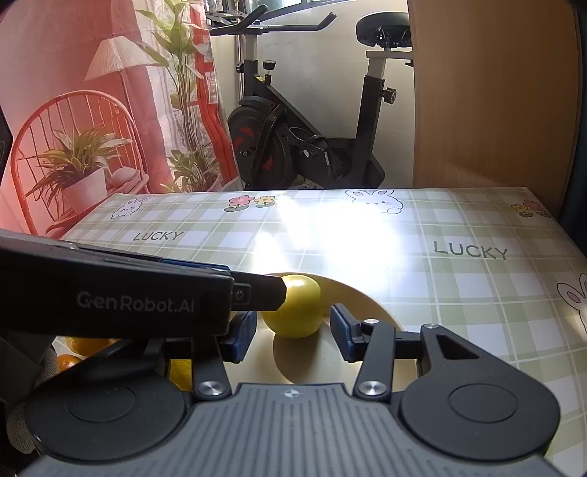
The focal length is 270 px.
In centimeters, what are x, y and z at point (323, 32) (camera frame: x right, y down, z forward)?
(14.5, -92.3, 94.2)

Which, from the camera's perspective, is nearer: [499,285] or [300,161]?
[499,285]

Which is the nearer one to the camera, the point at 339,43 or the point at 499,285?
the point at 499,285

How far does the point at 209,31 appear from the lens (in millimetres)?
744

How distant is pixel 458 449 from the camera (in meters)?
0.03

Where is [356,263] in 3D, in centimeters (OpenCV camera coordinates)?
(6.3, 2.1, 26.0)

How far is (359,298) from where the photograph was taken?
192 millimetres

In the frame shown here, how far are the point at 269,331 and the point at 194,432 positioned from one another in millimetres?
168

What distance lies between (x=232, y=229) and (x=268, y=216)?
0.160ft

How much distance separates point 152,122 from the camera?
2.370ft

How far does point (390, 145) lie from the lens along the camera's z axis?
1.10 m

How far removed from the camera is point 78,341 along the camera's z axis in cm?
17.1

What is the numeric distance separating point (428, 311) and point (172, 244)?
30.8 centimetres

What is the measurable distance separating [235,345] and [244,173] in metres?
1.30

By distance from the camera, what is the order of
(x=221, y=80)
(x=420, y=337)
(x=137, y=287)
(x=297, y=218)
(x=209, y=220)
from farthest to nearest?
(x=221, y=80)
(x=209, y=220)
(x=297, y=218)
(x=420, y=337)
(x=137, y=287)

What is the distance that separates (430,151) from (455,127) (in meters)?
0.07

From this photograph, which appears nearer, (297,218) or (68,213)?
(297,218)

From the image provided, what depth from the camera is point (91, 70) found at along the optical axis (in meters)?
0.48

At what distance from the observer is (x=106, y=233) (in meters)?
0.40

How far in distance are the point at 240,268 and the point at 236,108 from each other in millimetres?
1107

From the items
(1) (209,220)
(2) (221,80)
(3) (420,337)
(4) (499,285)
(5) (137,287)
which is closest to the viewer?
(5) (137,287)

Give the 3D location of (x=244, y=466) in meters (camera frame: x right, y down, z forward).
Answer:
(-0.008, 0.037, 0.034)

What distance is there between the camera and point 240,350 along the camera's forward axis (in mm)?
90
